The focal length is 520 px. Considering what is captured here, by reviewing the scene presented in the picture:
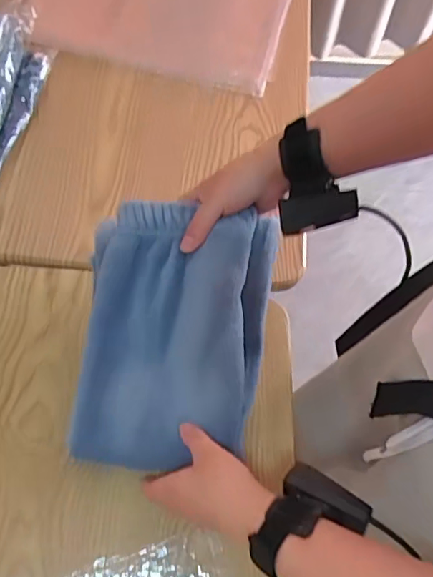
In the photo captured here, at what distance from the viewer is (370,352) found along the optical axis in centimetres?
54.7

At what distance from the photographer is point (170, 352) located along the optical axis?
0.491 m

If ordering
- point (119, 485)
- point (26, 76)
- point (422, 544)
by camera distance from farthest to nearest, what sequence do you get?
point (26, 76) → point (119, 485) → point (422, 544)

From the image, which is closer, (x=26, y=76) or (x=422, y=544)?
(x=422, y=544)

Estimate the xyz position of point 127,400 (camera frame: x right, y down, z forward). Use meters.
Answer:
(-0.087, 0.109, 0.486)

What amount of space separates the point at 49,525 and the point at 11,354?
195 mm

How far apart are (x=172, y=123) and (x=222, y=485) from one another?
19.91 inches

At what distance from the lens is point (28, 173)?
687 mm

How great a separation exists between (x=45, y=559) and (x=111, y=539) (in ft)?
0.217

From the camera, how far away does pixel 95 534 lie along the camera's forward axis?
0.496 m

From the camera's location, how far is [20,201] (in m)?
0.663

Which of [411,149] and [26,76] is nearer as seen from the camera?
[411,149]

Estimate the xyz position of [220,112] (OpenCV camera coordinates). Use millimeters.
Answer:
(1, -247, 756)

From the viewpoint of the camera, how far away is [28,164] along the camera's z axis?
0.695 meters

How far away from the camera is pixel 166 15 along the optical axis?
3.235ft

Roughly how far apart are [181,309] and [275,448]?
7.57 inches

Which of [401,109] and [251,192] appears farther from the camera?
[251,192]

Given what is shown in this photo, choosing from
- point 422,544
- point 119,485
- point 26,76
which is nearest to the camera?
point 422,544

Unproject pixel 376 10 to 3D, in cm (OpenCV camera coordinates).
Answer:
(47.5, -83.5, 168.0)

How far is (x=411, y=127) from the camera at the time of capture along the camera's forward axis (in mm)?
446

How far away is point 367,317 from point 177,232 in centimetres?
24.1

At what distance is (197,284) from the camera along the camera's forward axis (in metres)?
0.492

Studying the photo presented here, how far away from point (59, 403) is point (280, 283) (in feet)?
0.985
